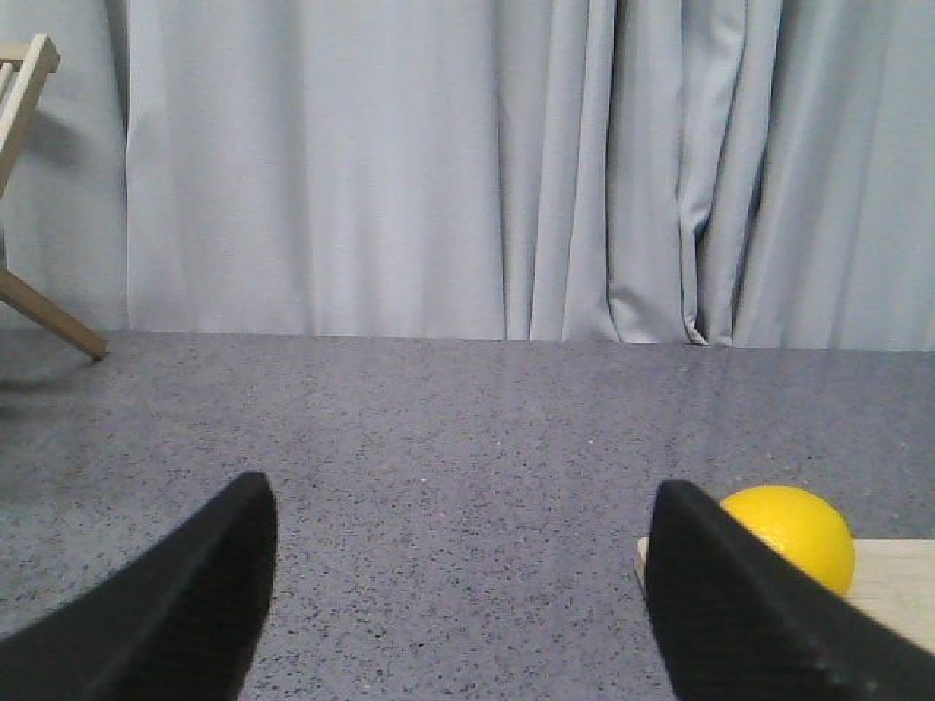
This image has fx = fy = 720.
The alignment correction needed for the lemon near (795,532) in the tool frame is 16 centimetres right and 14 centimetres down.
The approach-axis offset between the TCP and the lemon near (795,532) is 18 centimetres.
